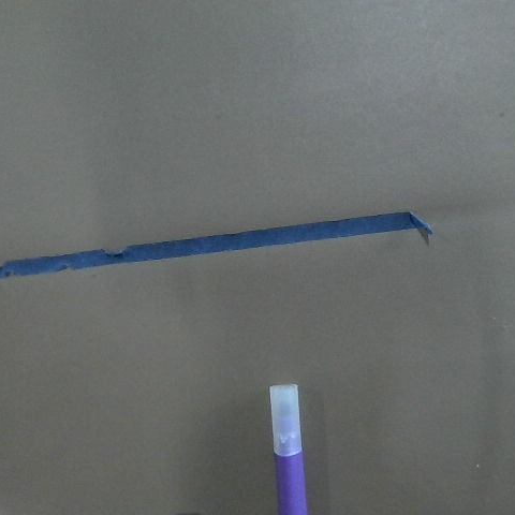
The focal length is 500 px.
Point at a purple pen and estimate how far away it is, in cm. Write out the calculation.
Pixel: (283, 394)
Edges: (274, 451), (301, 449)
Apparent size = √((301 - 274)² + (451 - 449)²) = 27 px
Physical size ≈ 1.5 cm
Depth = focal length × physical size / apparent size = 500 × 1.5 / 27 = 27.8 cm
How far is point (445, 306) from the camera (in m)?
0.276
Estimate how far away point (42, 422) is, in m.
0.300
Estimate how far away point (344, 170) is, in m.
0.286
